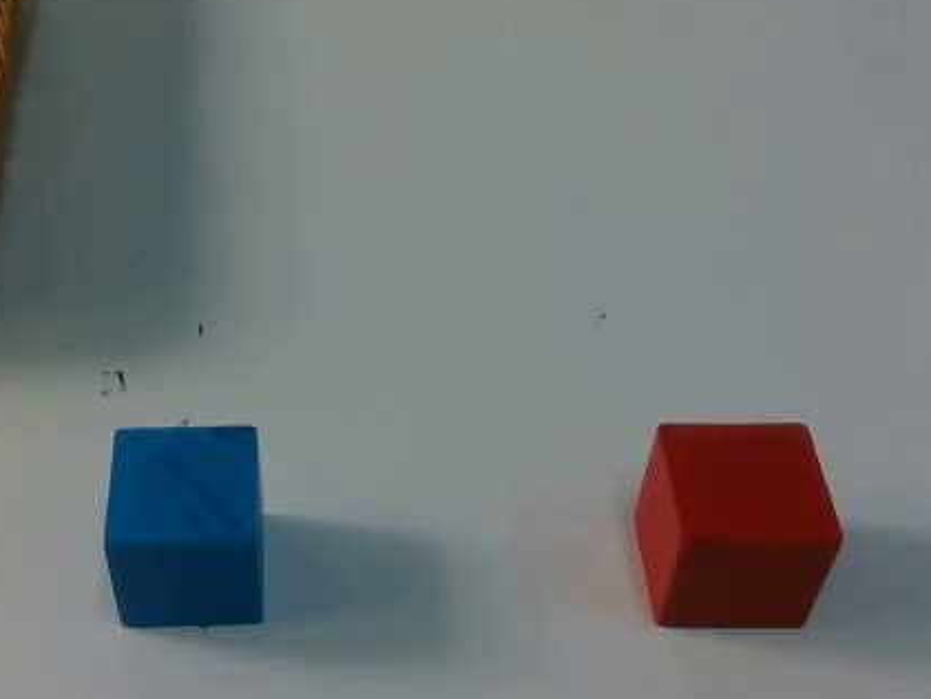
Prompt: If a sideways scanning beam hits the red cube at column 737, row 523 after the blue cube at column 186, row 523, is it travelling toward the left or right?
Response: right

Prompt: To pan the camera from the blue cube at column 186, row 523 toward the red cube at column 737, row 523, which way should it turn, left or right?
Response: right

